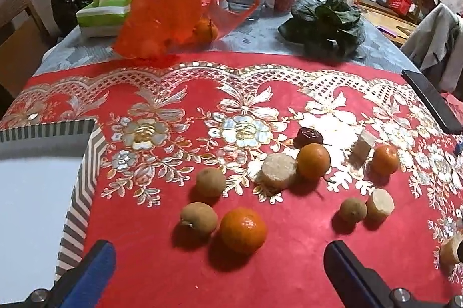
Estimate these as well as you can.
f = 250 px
Prompt: Depth reading at the dark date at 306,133? Use a full sentence.
Response: The camera is separated from the dark date at 306,133 by 24.1 cm.

Prompt: Would the small orange at 243,230 make it through a 6 cm-wide passage?
Response: Yes.

